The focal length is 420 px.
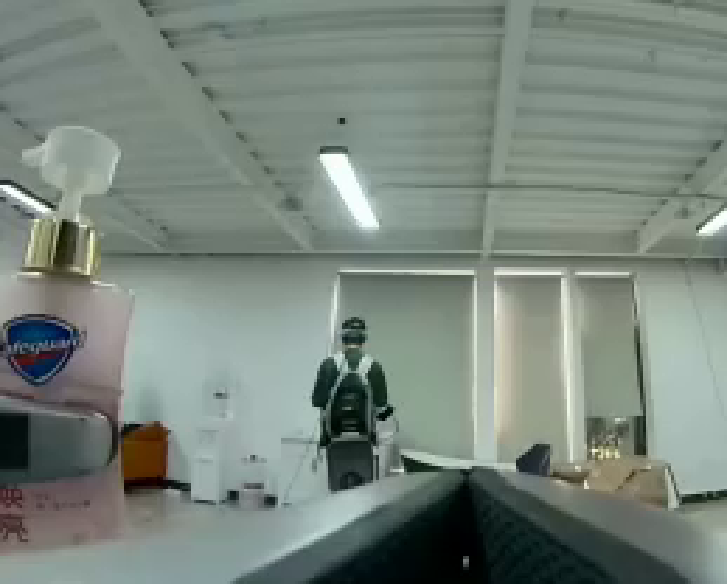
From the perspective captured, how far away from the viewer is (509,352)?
458.3 cm

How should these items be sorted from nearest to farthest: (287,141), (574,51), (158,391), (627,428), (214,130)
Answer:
(574,51) → (214,130) → (287,141) → (627,428) → (158,391)

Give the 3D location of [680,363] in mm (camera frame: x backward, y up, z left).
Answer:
(-3984, -903, -3594)

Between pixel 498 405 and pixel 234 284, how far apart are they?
3.429m

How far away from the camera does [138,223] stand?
4947 mm

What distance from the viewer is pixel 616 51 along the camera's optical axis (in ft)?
6.114

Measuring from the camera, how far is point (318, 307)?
5014mm

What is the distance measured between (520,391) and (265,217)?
11.237 ft

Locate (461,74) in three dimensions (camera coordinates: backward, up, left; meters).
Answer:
(-2.305, 1.312, -0.546)

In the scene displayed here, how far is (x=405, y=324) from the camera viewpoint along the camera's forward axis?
16.148 ft

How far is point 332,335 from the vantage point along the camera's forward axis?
4.908 metres

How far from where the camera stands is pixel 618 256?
4.446 meters

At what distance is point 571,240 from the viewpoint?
431.9 centimetres

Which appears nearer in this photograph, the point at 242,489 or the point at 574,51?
the point at 574,51

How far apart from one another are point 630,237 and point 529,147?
2232 mm

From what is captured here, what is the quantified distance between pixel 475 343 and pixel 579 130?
269.5 centimetres

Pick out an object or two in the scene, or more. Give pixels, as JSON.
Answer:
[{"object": "bottle", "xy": [54, 391]}]

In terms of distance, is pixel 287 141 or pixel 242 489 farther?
pixel 242 489
